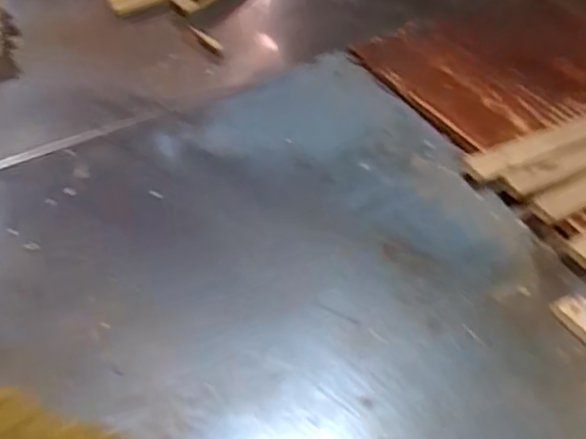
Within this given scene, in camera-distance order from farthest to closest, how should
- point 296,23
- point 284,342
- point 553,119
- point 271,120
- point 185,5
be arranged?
point 296,23 → point 185,5 → point 553,119 → point 271,120 → point 284,342

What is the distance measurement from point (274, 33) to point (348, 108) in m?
0.32

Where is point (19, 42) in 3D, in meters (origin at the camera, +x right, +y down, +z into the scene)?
(-0.428, -0.277, 0.968)

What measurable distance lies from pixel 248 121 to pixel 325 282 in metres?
0.26

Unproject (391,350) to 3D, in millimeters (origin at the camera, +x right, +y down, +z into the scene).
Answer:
(107, 145, 688)

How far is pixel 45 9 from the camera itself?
3.331 feet

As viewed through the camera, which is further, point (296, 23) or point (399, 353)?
point (296, 23)

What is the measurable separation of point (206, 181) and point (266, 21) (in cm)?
45.5

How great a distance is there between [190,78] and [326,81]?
208 millimetres

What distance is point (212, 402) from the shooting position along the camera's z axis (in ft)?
2.05

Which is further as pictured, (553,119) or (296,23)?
(296,23)

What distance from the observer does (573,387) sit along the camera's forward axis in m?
0.68

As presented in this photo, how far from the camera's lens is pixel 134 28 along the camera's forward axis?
3.297 feet

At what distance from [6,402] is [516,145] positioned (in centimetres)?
75.1

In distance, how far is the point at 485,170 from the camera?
86.6 cm

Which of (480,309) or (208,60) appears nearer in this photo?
(480,309)

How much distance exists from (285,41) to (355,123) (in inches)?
14.15

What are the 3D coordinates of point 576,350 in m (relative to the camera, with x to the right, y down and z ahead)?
(0.315, 0.147, 0.708)

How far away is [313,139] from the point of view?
2.797ft

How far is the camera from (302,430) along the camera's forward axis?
0.62 metres

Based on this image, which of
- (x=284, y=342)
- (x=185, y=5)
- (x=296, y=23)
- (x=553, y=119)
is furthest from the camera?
(x=296, y=23)

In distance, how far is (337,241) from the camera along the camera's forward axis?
75.9 cm

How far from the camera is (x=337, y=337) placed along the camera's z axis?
685 mm
